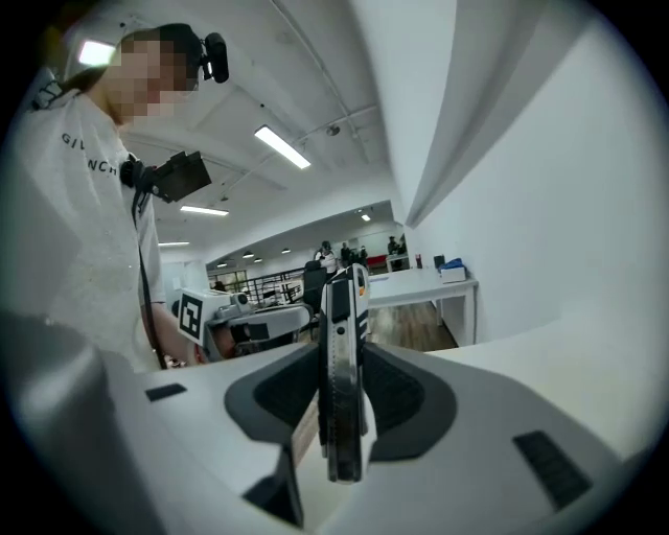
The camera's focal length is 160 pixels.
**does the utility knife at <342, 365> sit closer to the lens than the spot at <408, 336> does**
yes

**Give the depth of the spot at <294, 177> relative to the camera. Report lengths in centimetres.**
about 362.5 cm

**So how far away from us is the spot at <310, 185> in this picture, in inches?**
about 147.4 in

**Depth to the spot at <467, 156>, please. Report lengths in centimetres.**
about 53.3 cm

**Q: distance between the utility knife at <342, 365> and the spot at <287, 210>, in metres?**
about 4.461 m

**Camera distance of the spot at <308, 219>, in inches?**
about 152.1 in

